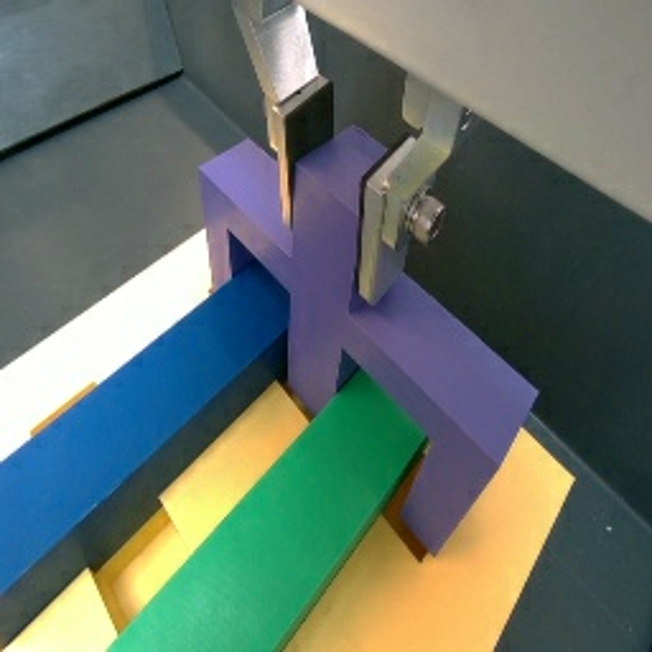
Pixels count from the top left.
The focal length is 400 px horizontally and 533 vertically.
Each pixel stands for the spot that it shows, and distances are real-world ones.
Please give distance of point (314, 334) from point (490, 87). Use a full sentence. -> In the real scene, point (314, 334) and point (490, 87) are separated by 11.2 cm, point to point.
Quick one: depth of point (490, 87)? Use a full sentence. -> From where the picture was taken, point (490, 87) is about 6.8 cm away.
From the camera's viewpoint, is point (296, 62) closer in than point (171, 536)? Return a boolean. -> true
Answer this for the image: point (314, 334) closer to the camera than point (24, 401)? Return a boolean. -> true
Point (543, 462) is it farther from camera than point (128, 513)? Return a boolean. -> true
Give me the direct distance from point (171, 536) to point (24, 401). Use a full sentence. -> The distance separating point (171, 536) and point (24, 401) is roughly 8.9 cm.
